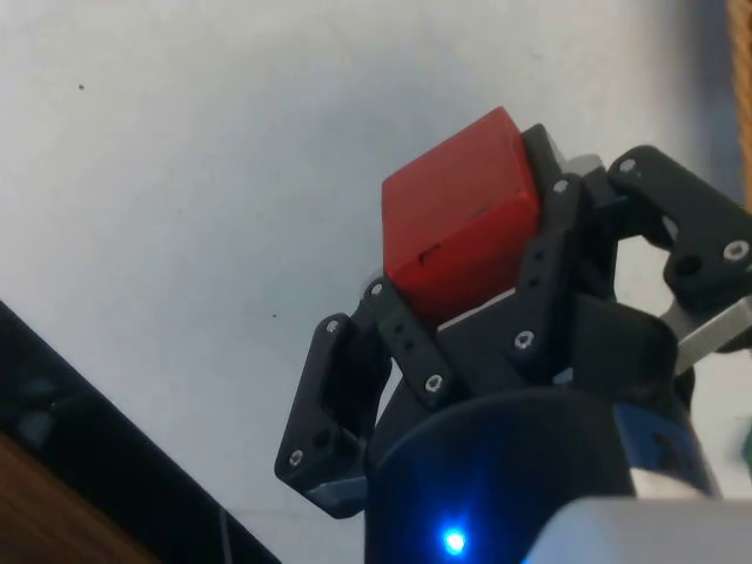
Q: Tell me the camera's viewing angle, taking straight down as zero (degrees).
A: 44
